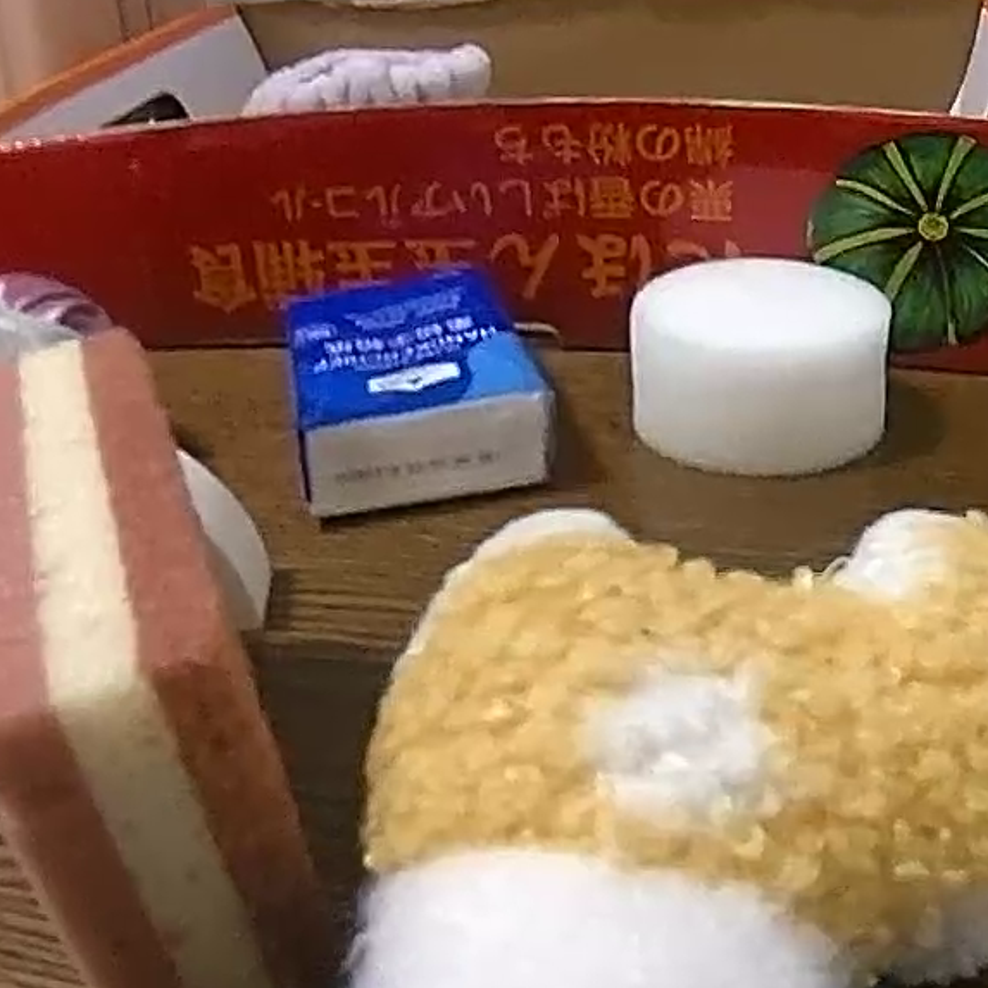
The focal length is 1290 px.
From this photo, how wide is the small blue box near (419, 397)?
5.3 centimetres
If I'm looking through this camera, how far away is the small blue box near (419, 397)?
26.5 centimetres
